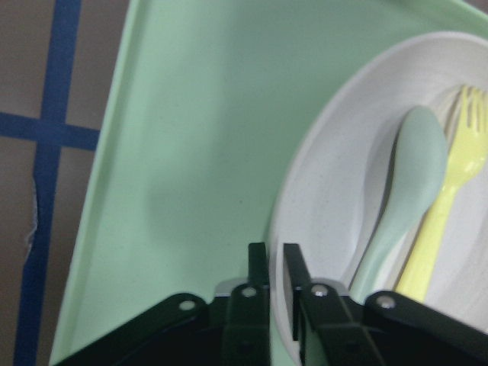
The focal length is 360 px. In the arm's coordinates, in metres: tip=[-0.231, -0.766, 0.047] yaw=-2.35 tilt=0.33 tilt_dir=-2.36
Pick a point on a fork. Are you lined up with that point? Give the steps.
Fork: pixel (468, 152)
Spot straight below the gripper: (275, 268)
Gap right in the picture ≈ 0.119 m
Gap up in the picture ≈ 0.045 m
Picture right, in the arm's axes = (cos(yaw), sin(yaw)) = (cos(-2.35), sin(-2.35)) = (-0.703, -0.711)
Picture up, in the arm's axes = (-sin(yaw), cos(yaw)) = (0.711, -0.703)
Move = gap right × picture right + gap up × picture up = 0.119 × (-0.703, -0.711) + 0.045 × (0.711, -0.703) = (-0.052, -0.116) m
Goal = tip + move = (-0.231, -0.766) + (-0.052, -0.116) = (-0.283, -0.882) m
Distance to move = √((-0.052)² + (-0.116)²) = 0.127 m
Lined up (within 0.02 m)? 0.127 ≥ 0.02, so no
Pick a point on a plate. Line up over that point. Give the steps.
Plate: pixel (328, 207)
Spot straight below the gripper: (275, 268)
Gap right in the picture ≈ 0.038 m
Gap up in the picture ≈ 0.019 m
Picture right, in the arm's axes = (cos(yaw), sin(yaw)) = (cos(-2.35), sin(-2.35)) = (-0.703, -0.711)
Picture up, in the arm's axes = (-sin(yaw), cos(yaw)) = (0.711, -0.703)
Move = gap right × picture right + gap up × picture up = 0.038 × (-0.703, -0.711) + 0.019 × (0.711, -0.703) = (-0.013, -0.040) m
Goal = tip + move = (-0.231, -0.766) + (-0.013, -0.040) = (-0.244, -0.806) m
Distance to move = √((-0.013)² + (-0.040)²) = 0.042 m
Lined up to begin with (within 0.02 m)? 0.042 ≥ 0.02, so no
